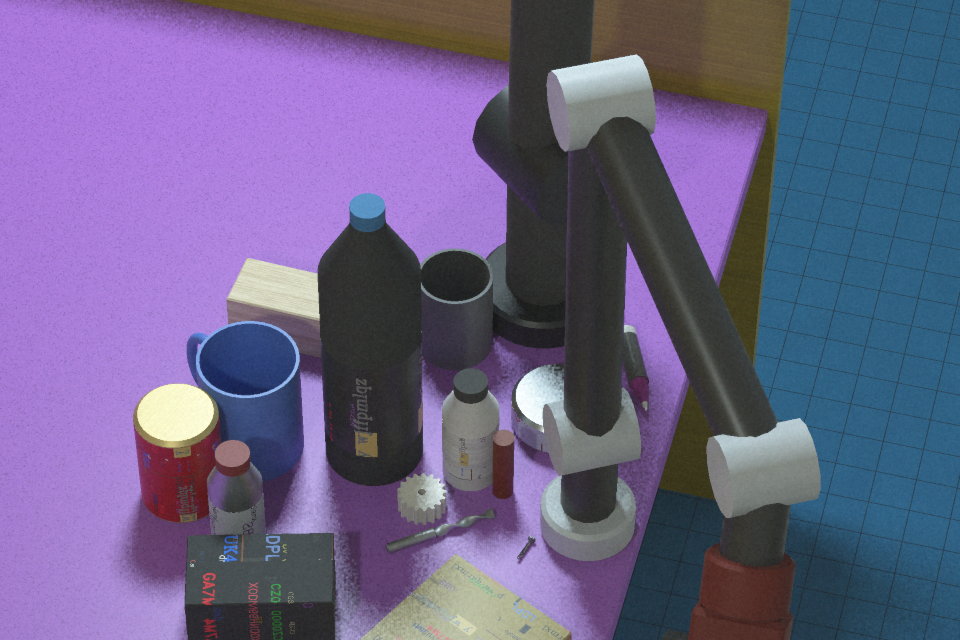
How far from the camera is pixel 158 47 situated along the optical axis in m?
3.299

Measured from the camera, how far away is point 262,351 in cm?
291.1

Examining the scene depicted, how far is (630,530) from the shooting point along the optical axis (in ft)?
9.354

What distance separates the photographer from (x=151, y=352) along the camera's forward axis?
118.75 inches

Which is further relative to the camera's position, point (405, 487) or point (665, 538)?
point (665, 538)

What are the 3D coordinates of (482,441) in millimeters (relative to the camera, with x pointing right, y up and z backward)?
(2, -107, -2858)

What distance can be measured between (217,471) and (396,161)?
0.517 metres

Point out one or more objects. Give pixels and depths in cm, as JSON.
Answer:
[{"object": "bottle", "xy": [469, 431], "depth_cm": 284.5}]

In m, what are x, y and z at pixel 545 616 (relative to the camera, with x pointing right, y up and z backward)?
(0.056, -0.254, -2.788)

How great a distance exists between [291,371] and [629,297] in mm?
356

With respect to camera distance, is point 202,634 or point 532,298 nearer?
point 202,634

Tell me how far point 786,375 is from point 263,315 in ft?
3.292

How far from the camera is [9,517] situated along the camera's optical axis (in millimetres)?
2882

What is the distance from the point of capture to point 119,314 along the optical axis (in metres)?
3.049

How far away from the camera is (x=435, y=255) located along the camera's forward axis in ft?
9.774

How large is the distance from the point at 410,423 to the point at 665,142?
0.495 m

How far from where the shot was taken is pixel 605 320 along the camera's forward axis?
104.49 inches

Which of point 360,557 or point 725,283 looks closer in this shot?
point 360,557
